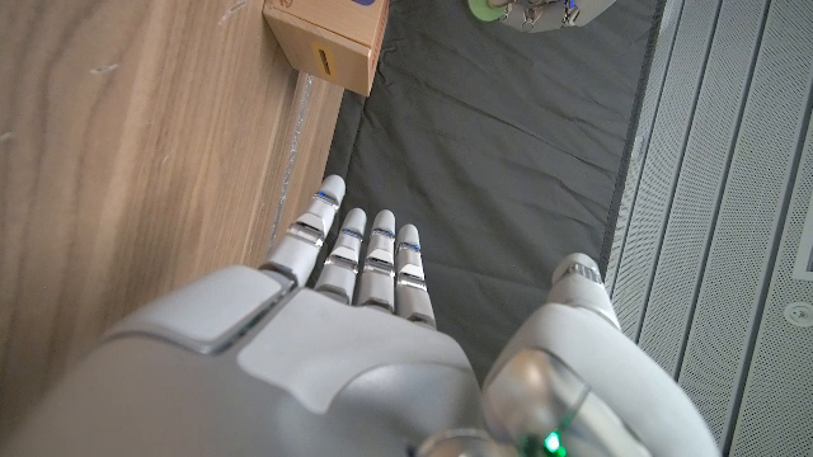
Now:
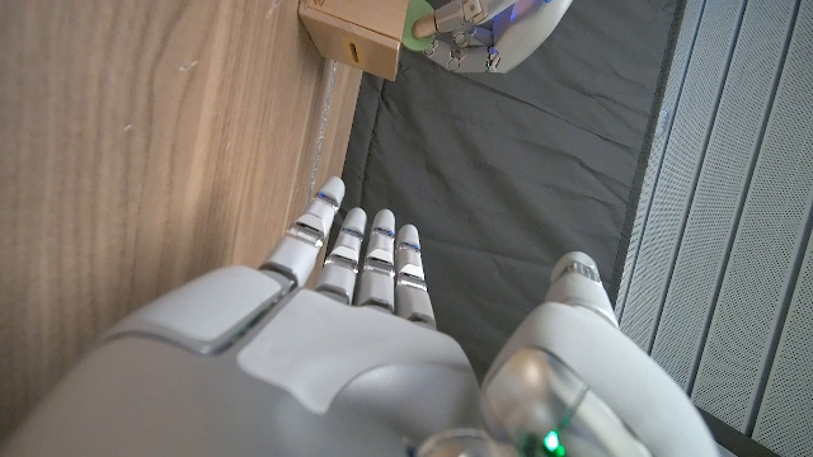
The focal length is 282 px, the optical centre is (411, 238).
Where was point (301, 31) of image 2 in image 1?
[268, 39]
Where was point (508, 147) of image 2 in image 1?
[490, 166]
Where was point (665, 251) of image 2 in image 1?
[643, 271]
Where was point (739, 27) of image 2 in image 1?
[706, 62]
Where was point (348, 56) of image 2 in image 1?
[319, 65]
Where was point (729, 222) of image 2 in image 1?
[703, 242]
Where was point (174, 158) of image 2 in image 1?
[83, 171]
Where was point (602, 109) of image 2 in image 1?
[581, 133]
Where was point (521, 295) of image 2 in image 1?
[502, 314]
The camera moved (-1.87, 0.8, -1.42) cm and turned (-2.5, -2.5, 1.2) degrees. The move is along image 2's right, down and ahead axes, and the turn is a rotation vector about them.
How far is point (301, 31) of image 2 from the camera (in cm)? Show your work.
In image 1: (268, 39)
Lens distortion: small, but non-square pixels can throw off triangulation
Depth ≈ 25.9 cm
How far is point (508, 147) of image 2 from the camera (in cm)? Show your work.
In image 1: (490, 166)
Lens distortion: small
Corrected for the turn = (490, 166) rotated by (2.5, 2.5, -1.2) degrees = (503, 150)
Disparity in x = 503 − 508 = -5 px, too small to triangulate
Depth ≈ 75.5 cm
